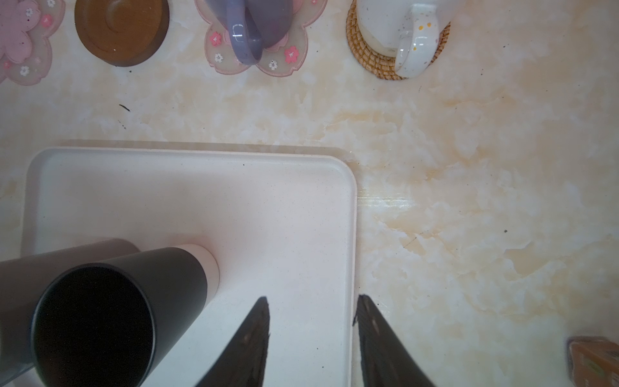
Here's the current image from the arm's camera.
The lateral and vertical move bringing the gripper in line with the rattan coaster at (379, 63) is 70 mm right and 95 mm up.
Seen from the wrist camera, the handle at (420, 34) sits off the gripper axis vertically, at 108 mm up.
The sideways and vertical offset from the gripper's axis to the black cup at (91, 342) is 165 mm left and 82 mm down.
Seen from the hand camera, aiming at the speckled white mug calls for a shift up.
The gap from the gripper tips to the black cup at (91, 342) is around 187 mm.
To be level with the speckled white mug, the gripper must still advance 145 mm.
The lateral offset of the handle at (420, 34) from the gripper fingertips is 72 mm right.
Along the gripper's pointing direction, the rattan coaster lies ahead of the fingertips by 198 mm.
